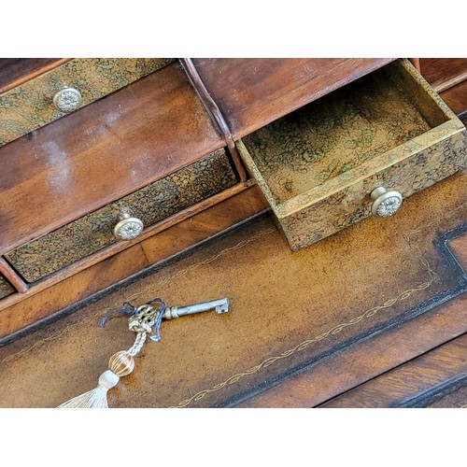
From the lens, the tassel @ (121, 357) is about 34.2 inches away.
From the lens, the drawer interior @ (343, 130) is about 37.0 inches away.
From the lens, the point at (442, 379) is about 32.8 inches away.
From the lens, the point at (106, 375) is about 34.0 inches away.
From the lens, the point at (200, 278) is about 35.9 inches away.
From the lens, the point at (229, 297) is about 35.2 inches away.
